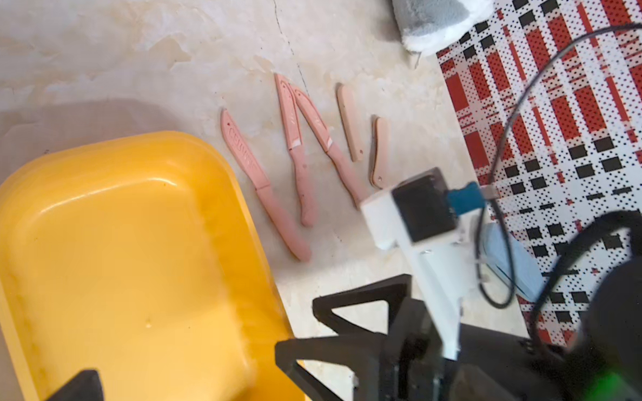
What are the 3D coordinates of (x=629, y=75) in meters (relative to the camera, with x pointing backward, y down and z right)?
(-0.588, -0.174, 0.445)

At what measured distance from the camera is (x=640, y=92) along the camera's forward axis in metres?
0.58

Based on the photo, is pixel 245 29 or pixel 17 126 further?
pixel 245 29

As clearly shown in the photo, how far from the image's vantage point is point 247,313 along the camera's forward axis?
12.39 inches

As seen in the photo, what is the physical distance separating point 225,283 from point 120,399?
0.11 m

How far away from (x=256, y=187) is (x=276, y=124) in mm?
81

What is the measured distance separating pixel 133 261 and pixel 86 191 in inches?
2.52

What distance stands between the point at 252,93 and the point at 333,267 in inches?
8.03

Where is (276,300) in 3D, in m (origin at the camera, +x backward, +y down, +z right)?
(-0.289, 0.073, -0.037)

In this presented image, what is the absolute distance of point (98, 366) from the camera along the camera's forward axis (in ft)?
0.82

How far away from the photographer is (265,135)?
39.5 centimetres

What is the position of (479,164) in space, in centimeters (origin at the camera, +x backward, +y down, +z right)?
(-75.9, -7.0, 30.3)

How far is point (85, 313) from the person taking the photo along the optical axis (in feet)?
0.82

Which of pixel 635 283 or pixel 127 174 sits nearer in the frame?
pixel 635 283

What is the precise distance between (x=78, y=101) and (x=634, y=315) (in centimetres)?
35.5

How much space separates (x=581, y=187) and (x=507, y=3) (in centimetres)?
32.0

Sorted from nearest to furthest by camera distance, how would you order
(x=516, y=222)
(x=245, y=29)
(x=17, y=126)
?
(x=17, y=126)
(x=245, y=29)
(x=516, y=222)

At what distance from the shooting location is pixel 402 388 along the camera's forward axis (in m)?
0.20

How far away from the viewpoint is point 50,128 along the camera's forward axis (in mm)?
257

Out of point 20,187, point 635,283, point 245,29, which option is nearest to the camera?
point 635,283

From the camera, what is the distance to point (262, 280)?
292 mm

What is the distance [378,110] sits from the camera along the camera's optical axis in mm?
539

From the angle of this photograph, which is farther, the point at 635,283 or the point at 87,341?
the point at 87,341
